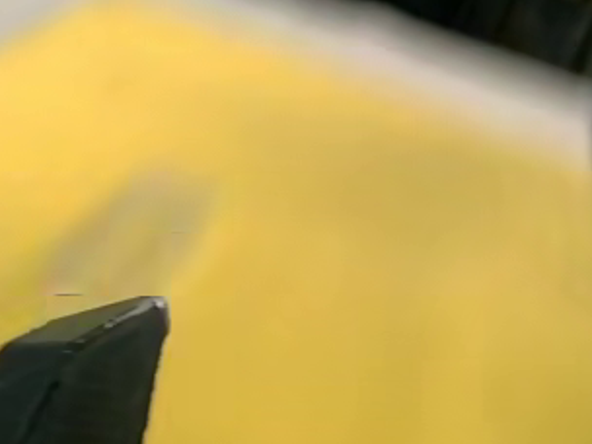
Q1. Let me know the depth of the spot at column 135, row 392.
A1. Approximately 9.1 cm.

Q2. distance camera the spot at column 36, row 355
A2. Approximately 7.4 cm.

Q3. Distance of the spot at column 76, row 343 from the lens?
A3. Approximately 7.6 cm.

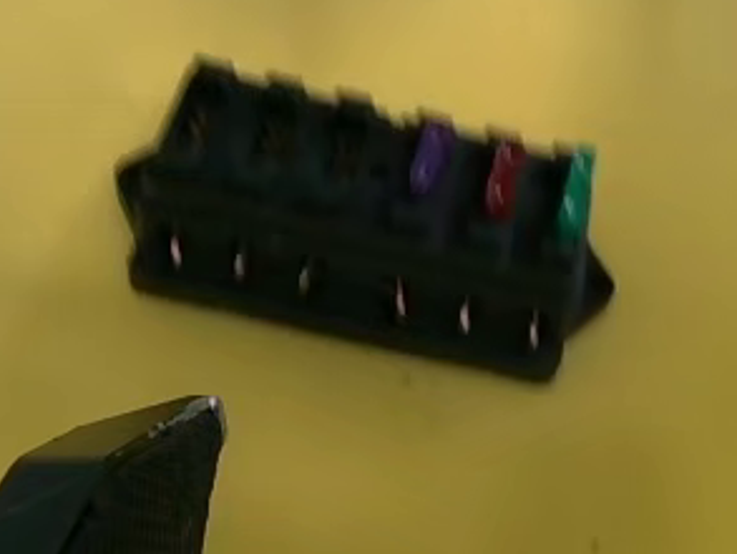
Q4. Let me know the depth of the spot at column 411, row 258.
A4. Approximately 20.3 cm.

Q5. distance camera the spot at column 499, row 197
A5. Approximately 20.1 cm.

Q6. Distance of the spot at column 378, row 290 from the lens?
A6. Approximately 21.1 cm.

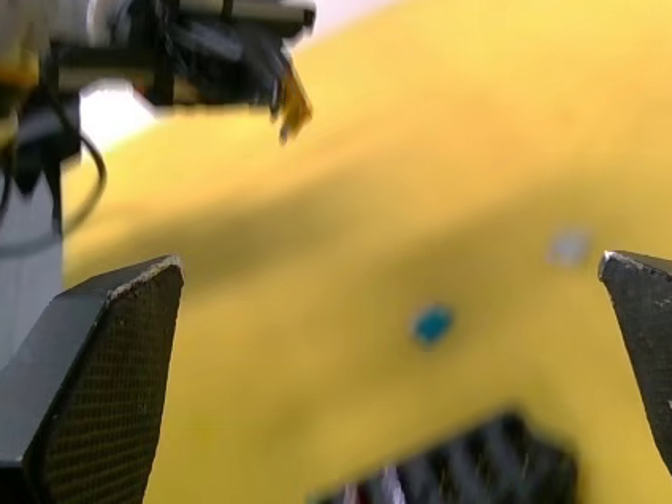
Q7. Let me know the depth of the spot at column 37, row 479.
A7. Approximately 5.8 cm.

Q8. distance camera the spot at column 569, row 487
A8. Approximately 21.5 cm.

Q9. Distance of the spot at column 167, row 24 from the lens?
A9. Approximately 26.1 cm.

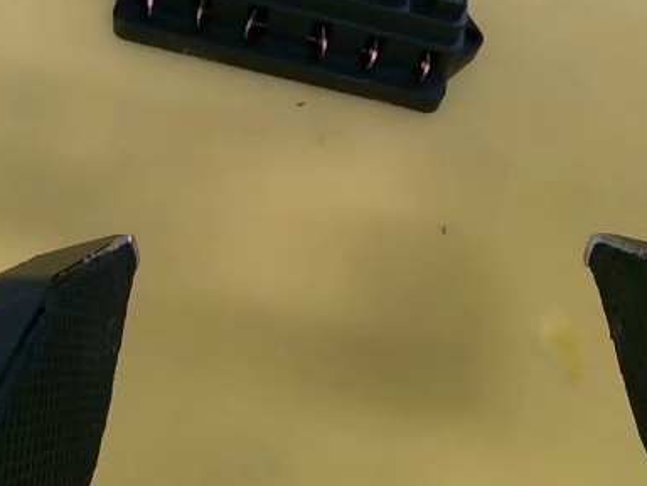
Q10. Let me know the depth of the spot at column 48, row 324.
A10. Approximately 6.9 cm.

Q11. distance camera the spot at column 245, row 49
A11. Approximately 18.8 cm.

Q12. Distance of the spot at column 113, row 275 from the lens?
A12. Approximately 9.4 cm.

